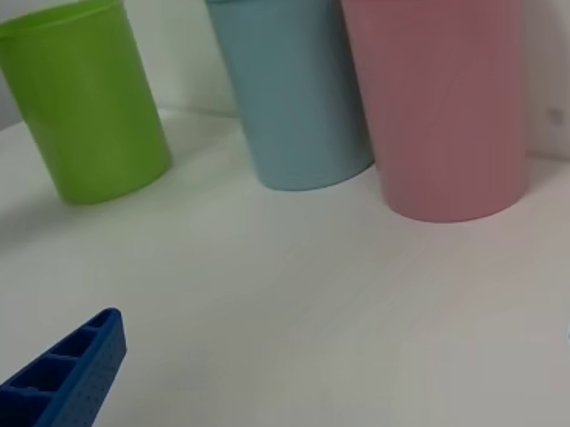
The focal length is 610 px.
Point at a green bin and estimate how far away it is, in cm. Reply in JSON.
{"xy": [84, 98], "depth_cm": 67.5}
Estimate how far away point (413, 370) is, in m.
0.41
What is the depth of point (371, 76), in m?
0.52
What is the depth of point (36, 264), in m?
0.64
